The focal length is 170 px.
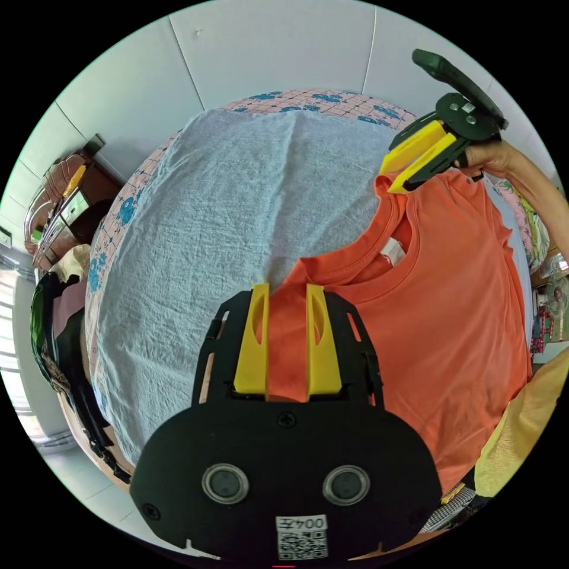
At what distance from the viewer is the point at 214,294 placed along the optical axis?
22.4 cm

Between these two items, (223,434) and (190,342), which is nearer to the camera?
(223,434)

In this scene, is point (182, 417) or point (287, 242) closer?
point (182, 417)

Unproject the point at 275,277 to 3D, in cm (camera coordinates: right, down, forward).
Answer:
(-1.5, -1.6, 22.3)

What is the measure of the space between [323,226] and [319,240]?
0.95 inches

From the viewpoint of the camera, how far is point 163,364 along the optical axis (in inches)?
8.23

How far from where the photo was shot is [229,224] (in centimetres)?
24.2

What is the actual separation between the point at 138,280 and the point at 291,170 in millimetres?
338

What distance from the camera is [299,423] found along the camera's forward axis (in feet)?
0.148

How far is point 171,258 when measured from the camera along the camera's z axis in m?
0.238

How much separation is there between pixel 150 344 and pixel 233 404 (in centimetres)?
27.0

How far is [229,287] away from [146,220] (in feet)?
0.783

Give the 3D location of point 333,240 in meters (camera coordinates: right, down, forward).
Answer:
(0.068, -0.071, 0.230)

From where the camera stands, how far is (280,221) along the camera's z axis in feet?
0.779

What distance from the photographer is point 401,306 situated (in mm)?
211

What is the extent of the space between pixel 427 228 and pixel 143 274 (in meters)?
0.515

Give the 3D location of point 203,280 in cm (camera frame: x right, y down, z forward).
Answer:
(-12.4, -1.4, 22.9)

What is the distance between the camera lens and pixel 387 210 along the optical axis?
229 millimetres

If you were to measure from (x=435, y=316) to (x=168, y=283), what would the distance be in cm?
42.8

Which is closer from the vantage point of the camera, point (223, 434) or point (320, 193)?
point (223, 434)

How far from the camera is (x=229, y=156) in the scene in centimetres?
27.2
